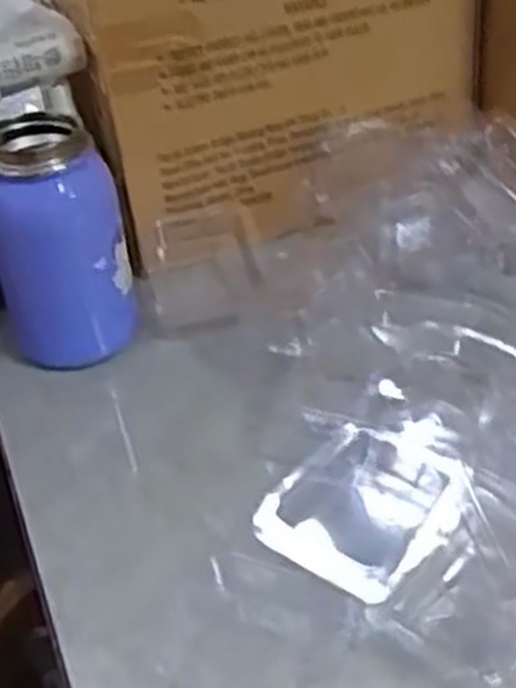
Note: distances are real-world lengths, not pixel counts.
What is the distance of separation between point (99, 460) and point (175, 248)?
178 millimetres

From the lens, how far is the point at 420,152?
625 mm

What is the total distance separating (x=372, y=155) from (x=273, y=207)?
0.087 metres

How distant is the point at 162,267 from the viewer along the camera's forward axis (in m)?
0.660

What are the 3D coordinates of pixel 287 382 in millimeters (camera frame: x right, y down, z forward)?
(18, 22, 558)

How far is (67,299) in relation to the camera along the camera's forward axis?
576 millimetres

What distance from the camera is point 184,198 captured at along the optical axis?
648mm

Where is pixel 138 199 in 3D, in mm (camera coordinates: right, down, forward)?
(-79, -98, 635)

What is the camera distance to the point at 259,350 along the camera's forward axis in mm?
581

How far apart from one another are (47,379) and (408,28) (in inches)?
13.61

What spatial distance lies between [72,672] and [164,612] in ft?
0.149

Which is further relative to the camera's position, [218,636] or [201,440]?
[201,440]

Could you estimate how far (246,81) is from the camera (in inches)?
24.11

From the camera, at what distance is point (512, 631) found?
41.9cm

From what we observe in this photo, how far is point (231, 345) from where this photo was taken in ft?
1.949

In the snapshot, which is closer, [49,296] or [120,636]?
[120,636]

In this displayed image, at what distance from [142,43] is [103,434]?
23.5 centimetres

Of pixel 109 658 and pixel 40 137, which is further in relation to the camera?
pixel 40 137

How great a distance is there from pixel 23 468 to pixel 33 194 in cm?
14.7

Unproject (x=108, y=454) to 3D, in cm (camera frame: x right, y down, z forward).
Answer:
(-8.0, 5.9, 53.8)

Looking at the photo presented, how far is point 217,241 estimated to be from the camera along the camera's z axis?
0.655 m
